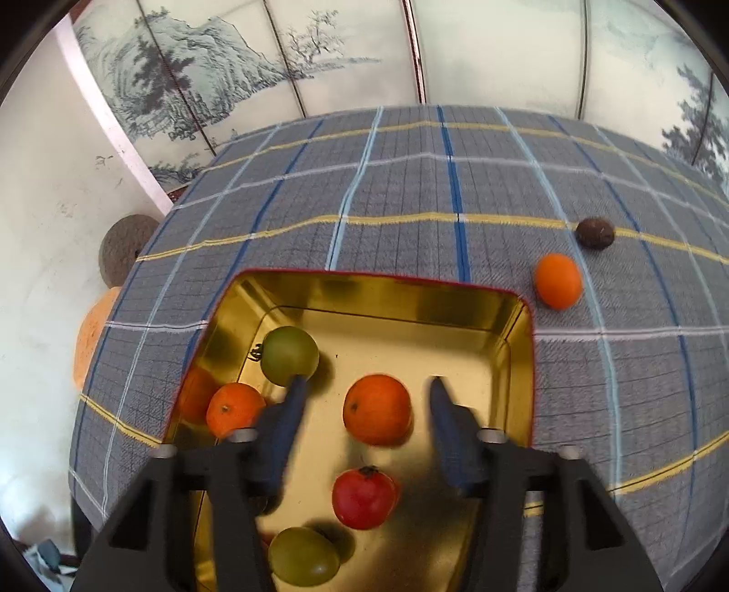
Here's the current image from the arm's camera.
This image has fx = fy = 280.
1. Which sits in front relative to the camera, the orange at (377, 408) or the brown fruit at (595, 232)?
orange
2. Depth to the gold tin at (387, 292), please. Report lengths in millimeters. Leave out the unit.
150
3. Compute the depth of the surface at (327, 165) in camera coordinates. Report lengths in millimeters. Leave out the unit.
313
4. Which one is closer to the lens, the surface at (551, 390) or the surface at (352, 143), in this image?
surface at (551, 390)
